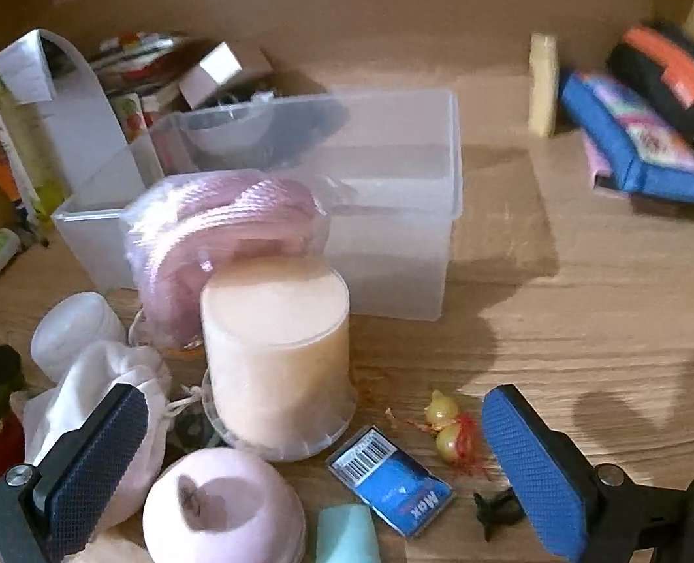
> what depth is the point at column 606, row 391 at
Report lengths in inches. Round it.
The camera is 6 in from the point at column 606, row 391.
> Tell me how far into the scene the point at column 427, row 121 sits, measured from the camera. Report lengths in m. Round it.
Roughly 0.28 m from the viewpoint.
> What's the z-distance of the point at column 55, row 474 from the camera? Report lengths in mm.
Around 59 mm.
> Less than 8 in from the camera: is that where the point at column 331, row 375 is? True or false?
True
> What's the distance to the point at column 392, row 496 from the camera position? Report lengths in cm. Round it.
Approximately 14 cm.
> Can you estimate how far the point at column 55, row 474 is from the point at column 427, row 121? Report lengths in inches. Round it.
I get 12 in.
